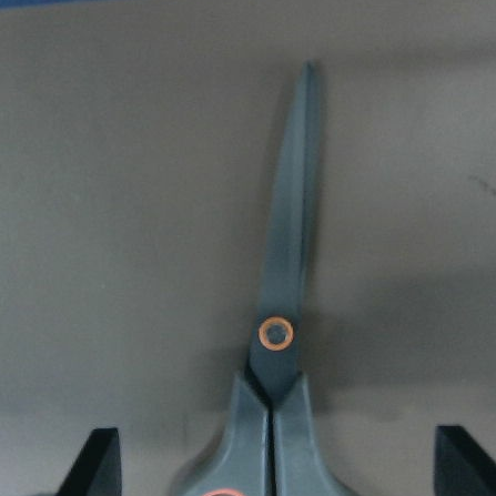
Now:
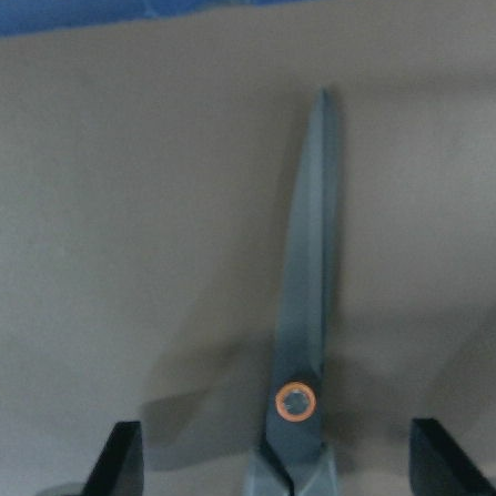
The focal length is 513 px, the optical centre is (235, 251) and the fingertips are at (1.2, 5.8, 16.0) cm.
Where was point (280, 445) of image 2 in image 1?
[261, 370]
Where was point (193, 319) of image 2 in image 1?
[188, 261]
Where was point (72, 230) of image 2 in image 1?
[85, 178]
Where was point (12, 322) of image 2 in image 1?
[30, 260]
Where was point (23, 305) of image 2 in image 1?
[40, 244]
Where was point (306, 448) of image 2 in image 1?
[284, 374]
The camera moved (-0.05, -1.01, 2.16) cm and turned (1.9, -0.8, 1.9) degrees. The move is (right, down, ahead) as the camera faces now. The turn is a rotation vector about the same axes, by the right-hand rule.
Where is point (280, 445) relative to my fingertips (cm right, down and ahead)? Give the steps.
In image 1: (261, 370)
Lens distortion: small
Without the rotation = (261, 370) rotated by (-1.9, 0.8, -1.9) degrees = (273, 387)
Parallax in y = 387 - 445 = -58 px
Pixels from centre = 387 - 251 = 136 px
Depth = (focal length × move down - pixels from centre × move ahead) / parallax = (513 × (-1.01) - 136 × 2.16) / (-58) = (-518.13 - 293.76) / (-58) = -811.89 / (-58) = 14.0 cm
Right of the camera = (x - centre x) × depth / focal length = (280 - 235) × 14.0 / 513 = 1.2 cm
Down from the camera = (y - centre y) × depth / focal length = (445 - 251) × 14.0 / 513 = 5.3 cm
From the fingertips = (right, down, depth) - fingertips = (1.2, 5.3, 14.0) - (1.2, 5.8, 16.0) = (0.0, -0.5, -2.0) cm
Would closing now pinch that exact spot? yes
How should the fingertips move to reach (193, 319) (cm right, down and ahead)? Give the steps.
In image 1: (188, 261)
Lens distortion: small
Without the rotation = (188, 261) rotated by (-1.9, 0.8, -1.9) degrees = (196, 279)
Parallax in y = 279 - 319 = -40 px
Pixels from centre = 279 - 251 = 28 px
Depth = (focal length × move down - pixels from centre × move ahead) / parallax = (513 × (-1.01) - 28 × 2.16) / (-40) = (-518.13 - 60.48) / (-40) = -578.61 / (-40) = 14.5 cm
Right of the camera = (x - centre x) × depth / focal length = (193 - 235) × 14.5 / 513 = -1.2 cm
Down from the camera = (y - centre y) × depth / focal length = (319 - 251) × 14.5 / 513 = 1.9 cm
From the fingertips = (right, down, depth) - fingertips = (-1.2, 1.9, 14.5) - (1.2, 5.8, 16.0) = (-2.4, -3.9, -1.5) cm
Would closing now pinch that exact spot? no
